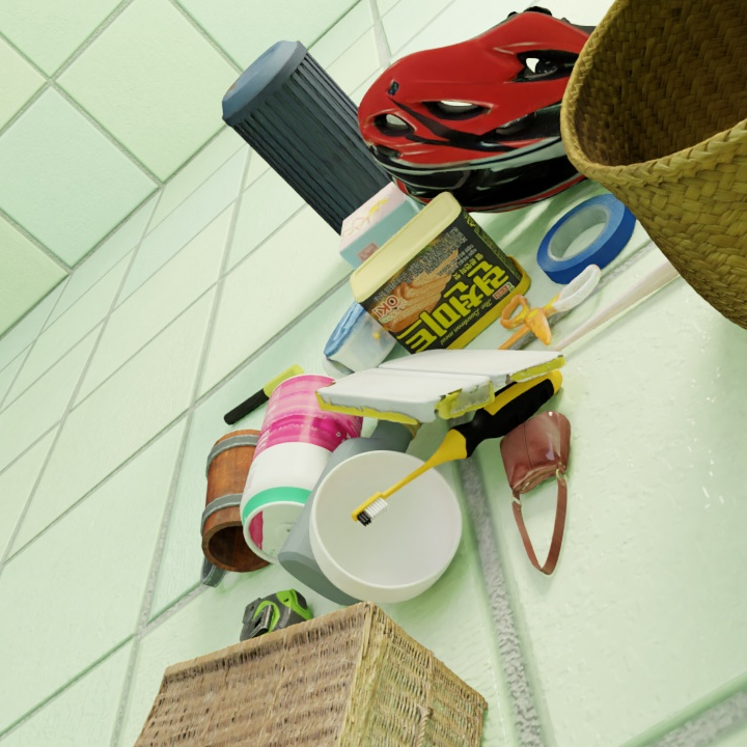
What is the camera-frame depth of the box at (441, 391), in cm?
74.0
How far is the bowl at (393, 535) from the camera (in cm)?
66.3
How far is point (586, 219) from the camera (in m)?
0.81
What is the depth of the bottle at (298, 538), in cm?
73.5
